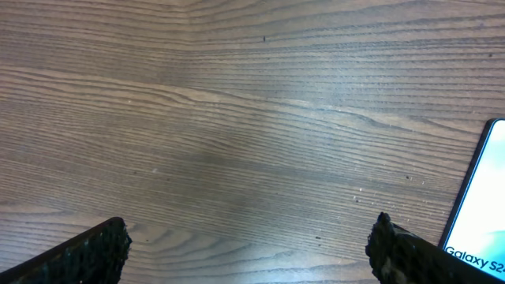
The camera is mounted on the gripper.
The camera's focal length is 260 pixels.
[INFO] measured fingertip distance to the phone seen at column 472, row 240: 29.0 centimeters.
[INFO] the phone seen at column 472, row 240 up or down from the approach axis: Down.
